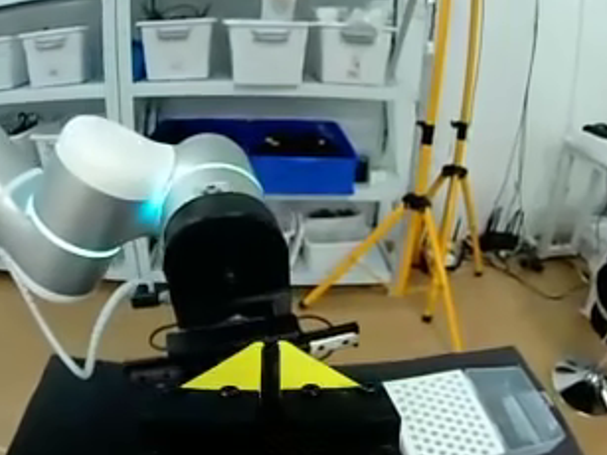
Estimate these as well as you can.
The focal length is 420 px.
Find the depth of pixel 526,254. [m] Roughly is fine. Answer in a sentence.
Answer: The distance from the camera to pixel 526,254 is 2.3 m.
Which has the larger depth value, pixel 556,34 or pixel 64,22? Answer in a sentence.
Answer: Of the pair pixel 556,34 and pixel 64,22, the one farther out is pixel 556,34.
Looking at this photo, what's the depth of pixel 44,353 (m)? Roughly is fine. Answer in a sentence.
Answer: The camera's distance to pixel 44,353 comes out to 1.4 m.
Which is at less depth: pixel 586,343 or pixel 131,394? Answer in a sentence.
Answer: Looking at pixel 586,343 and pixel 131,394, the camera sits closer to pixel 131,394.
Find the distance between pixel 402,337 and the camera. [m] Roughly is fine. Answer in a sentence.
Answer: The distance from the camera to pixel 402,337 is 1.7 m.
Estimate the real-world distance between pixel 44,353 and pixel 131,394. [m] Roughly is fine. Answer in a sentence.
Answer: The distance from pixel 44,353 to pixel 131,394 is 1.3 m.
